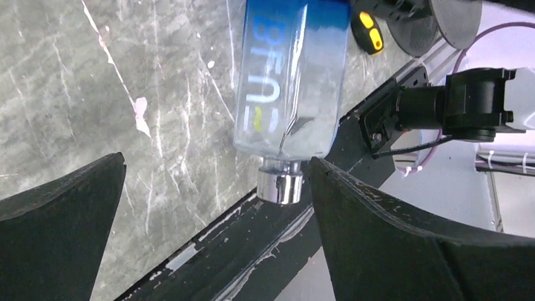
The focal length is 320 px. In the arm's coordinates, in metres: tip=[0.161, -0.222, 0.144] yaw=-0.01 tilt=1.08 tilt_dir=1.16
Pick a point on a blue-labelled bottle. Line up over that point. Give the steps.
Blue-labelled bottle: pixel (296, 22)
Where the gripper would land: (123, 154)
Offset right in the image ≈ 0.075 m
Offset up in the image ≈ 0.090 m
Image right, in the arm's axes = (cos(yaw), sin(yaw)) = (cos(-0.01), sin(-0.01)) = (1.000, -0.010)
Image up, in the arm's axes = (-sin(yaw), cos(yaw)) = (0.010, 1.000)
Move = offset right * image right + offset up * image up = 0.075 * (1.000, -0.010) + 0.090 * (0.010, 1.000) = (0.076, 0.089) m
Target = tip + move = (0.161, -0.222) + (0.076, 0.089) = (0.237, -0.133) m
Distance to move = sqrt(0.076^2 + 0.089^2) = 0.117 m
Lined up already (within 0.02 m)? 0.117 >= 0.02, so no
